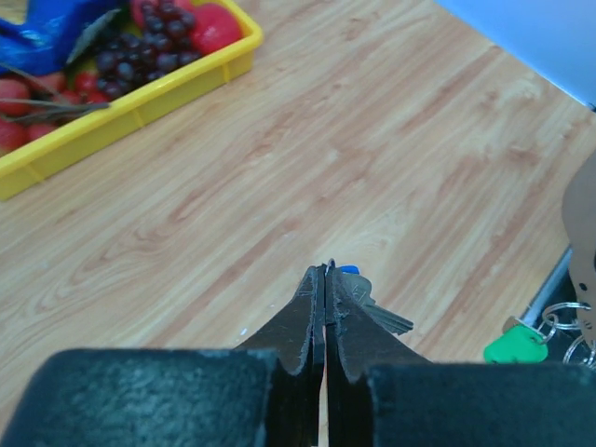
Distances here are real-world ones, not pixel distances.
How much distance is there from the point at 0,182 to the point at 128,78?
171 millimetres

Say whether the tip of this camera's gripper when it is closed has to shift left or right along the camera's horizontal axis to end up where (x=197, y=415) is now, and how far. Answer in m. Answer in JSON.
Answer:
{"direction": "left", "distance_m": 0.018}

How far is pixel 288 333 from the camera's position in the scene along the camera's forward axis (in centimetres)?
8.7

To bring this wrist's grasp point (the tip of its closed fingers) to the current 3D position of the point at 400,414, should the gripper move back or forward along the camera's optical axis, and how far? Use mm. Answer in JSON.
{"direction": "back", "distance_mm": 118}

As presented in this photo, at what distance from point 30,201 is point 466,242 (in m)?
0.499

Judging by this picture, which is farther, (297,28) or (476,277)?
(297,28)

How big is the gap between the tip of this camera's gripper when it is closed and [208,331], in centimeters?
29.8

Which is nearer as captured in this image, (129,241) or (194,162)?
(129,241)

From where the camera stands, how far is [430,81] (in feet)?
1.892

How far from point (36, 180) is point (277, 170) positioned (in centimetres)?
26.6

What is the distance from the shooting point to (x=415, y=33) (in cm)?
61.8

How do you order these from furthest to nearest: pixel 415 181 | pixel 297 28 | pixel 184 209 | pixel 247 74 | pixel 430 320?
pixel 297 28
pixel 247 74
pixel 415 181
pixel 184 209
pixel 430 320

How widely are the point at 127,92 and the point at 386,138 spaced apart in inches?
12.76

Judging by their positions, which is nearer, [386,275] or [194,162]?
[386,275]

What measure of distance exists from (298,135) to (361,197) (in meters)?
0.118

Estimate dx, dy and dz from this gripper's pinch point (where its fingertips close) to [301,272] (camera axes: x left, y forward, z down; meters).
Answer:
(0.006, 0.297, 0.035)

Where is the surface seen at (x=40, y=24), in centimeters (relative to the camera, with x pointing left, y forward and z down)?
(26.6, 43.7, -20.6)

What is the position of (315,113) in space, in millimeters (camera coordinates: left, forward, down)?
(-24, 539, -147)

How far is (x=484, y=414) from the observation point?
0.030m

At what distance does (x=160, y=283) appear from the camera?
43.3 centimetres

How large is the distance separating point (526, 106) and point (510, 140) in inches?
2.92

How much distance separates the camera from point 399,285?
44.4cm

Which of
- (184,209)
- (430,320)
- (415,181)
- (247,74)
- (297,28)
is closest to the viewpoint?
(430,320)

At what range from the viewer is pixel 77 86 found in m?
0.489

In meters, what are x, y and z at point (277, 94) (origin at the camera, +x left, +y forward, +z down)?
(0.027, 0.549, -0.174)

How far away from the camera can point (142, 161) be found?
49.4cm

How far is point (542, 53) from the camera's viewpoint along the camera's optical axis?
641 millimetres
